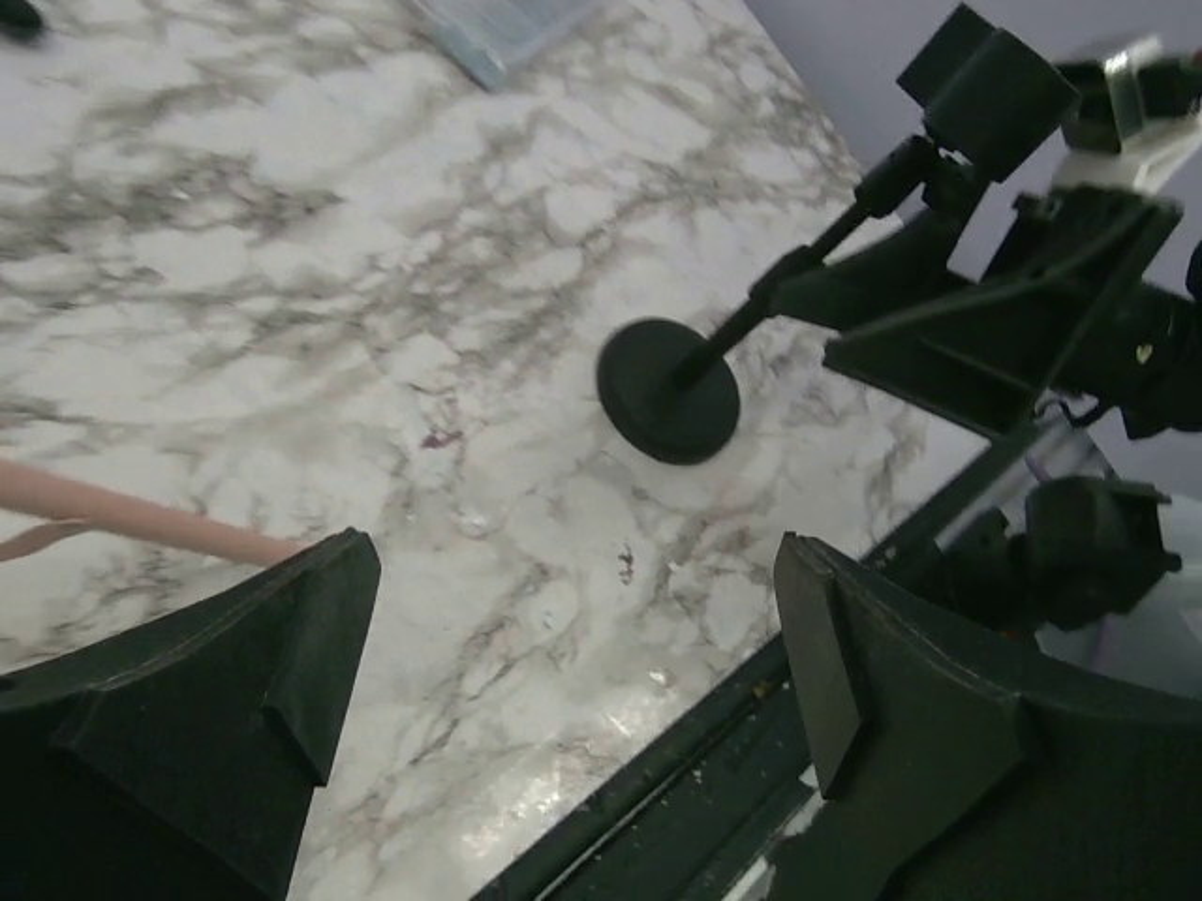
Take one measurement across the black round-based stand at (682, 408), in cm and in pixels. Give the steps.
Real size ≈ 10.5 cm
Edges: (618, 333), (718, 450)
Size in pixels = √((718 - 618)² + (450 - 333)²) = 154 px
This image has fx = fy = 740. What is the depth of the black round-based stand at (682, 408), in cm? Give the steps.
Distance from the camera = focal length · real size / size in pixels = 740 · 10.5 / 154 = 50.5 cm
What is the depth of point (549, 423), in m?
0.464
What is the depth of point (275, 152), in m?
0.450
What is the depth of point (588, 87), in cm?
61.6
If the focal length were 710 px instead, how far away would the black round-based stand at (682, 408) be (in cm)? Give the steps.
Distance from the camera = focal length · real size / size in pixels = 710 · 10.5 / 154 = 48.4 cm
